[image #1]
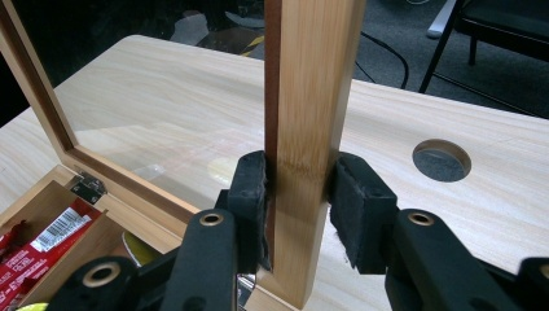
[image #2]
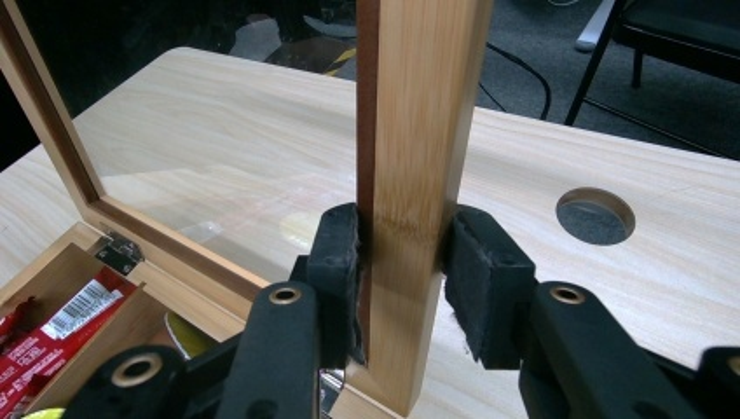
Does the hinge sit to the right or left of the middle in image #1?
left
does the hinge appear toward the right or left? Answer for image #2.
left
